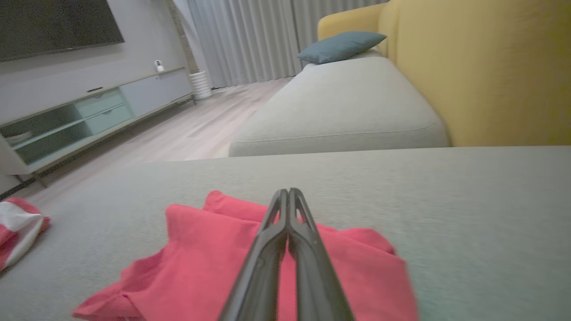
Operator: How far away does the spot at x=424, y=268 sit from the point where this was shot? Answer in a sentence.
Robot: In camera coordinates, the spot at x=424, y=268 has a depth of 16.0 centimetres.
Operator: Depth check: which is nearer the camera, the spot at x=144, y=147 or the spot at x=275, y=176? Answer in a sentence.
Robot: Checking the spot at x=144, y=147 against the spot at x=275, y=176, the one with less depth is the spot at x=275, y=176.
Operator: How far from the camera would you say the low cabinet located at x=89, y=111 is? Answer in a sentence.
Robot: The camera depth at the low cabinet located at x=89, y=111 is 180.8 centimetres.
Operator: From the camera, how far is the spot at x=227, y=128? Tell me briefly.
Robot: The camera depth at the spot at x=227, y=128 is 184.8 centimetres.
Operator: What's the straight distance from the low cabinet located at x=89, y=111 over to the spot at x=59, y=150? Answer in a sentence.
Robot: Between the low cabinet located at x=89, y=111 and the spot at x=59, y=150, the distance is 39.8 centimetres.
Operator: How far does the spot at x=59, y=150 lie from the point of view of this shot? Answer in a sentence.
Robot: The range from the camera to the spot at x=59, y=150 is 166.7 centimetres.
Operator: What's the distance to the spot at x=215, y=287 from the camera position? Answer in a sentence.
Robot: The distance between the lens and the spot at x=215, y=287 is 14.3 centimetres.
